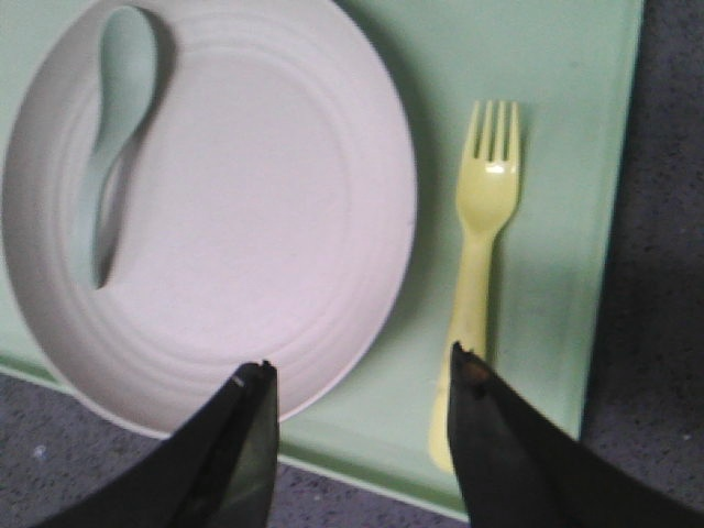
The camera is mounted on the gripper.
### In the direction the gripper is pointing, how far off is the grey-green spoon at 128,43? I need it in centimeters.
20

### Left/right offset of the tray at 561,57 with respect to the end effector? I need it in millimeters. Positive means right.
85

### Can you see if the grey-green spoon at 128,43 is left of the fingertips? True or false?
true

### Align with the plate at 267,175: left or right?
left

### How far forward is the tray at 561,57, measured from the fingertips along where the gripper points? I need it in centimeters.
15

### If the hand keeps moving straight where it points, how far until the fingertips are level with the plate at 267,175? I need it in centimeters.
17

